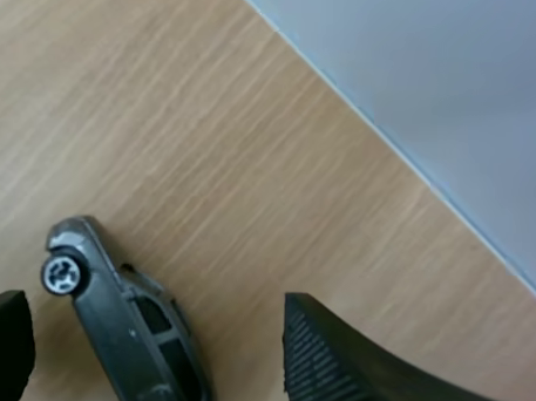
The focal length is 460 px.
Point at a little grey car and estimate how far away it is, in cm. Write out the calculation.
Pixel: (130, 352)
Edges: (97, 358), (183, 316)
Span in the image = sqrt((183 - 97)^2 + (358 - 316)^2) = 96 px
True span: about 2.3 cm
Depth = focal length * true span / span in the image = 460 * 2.3 / 96 = 11.0 cm
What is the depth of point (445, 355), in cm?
12.9
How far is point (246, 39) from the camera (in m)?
0.14
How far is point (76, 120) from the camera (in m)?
0.13
